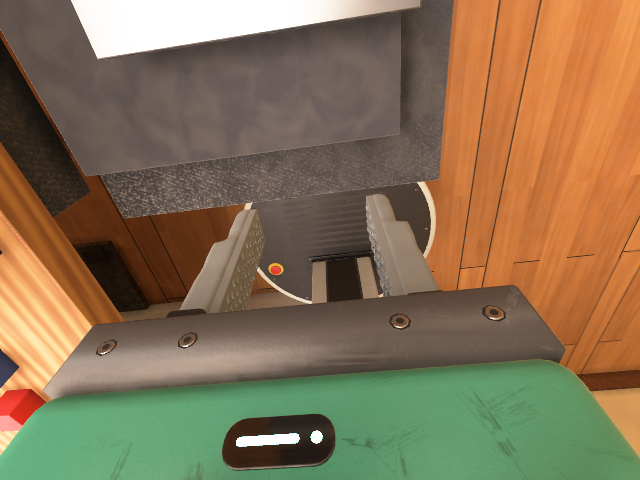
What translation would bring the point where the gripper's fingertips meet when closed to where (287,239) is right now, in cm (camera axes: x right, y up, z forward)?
(-9.4, -1.0, 76.4)

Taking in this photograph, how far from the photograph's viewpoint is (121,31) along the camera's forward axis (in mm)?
278

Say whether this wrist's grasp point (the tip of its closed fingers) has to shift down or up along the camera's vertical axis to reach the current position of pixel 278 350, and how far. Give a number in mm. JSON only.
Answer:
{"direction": "down", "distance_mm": 36}

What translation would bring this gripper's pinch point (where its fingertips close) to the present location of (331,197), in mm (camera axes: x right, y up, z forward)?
(35, 105, 688)

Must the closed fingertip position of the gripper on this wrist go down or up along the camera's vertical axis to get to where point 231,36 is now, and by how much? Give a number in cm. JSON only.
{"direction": "up", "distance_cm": 17.2}

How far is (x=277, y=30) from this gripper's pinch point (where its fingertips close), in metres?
0.213

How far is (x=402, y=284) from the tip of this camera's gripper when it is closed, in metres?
0.076

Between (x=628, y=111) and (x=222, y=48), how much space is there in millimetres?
1278

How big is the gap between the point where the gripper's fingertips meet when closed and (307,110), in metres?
0.272

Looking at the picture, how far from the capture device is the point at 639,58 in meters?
0.908

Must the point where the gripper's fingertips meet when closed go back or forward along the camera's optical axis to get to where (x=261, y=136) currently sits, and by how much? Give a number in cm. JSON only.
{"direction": "forward", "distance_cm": 24.4}

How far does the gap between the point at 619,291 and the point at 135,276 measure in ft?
7.124

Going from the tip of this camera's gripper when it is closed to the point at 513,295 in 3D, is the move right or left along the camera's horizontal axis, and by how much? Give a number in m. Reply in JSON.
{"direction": "right", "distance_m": 0.049}

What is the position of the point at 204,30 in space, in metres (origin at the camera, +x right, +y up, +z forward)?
(-0.103, 0.187, 0.278)

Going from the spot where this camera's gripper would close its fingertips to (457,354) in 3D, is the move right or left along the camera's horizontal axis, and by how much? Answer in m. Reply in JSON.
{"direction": "right", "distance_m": 0.031}

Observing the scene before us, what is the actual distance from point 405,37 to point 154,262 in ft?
4.189

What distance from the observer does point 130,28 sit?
0.277 m

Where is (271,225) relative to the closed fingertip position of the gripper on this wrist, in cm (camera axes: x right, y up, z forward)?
(-13.7, 3.1, 73.7)

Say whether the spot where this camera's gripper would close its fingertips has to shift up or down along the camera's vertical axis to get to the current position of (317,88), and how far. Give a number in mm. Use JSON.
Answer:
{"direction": "up", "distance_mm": 172}

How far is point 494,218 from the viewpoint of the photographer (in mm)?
1202
